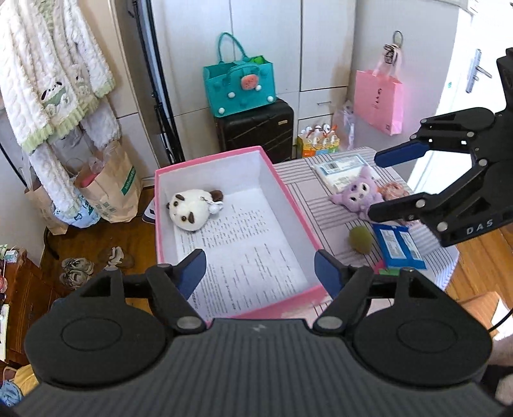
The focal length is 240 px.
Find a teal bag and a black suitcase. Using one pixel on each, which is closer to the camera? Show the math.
Teal bag: pixel (240, 87), depth ≈ 91.0 cm
Black suitcase: pixel (256, 128), depth ≈ 102.7 cm
Compare the depths: 91.0 < 102.7
Closer: teal bag
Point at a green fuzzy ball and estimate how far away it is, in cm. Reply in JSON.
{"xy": [361, 239], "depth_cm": 38.8}
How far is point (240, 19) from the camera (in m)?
0.839
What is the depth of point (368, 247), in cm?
38.4
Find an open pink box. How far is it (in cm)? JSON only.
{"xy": [221, 157], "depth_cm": 43.3}
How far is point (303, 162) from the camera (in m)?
0.576
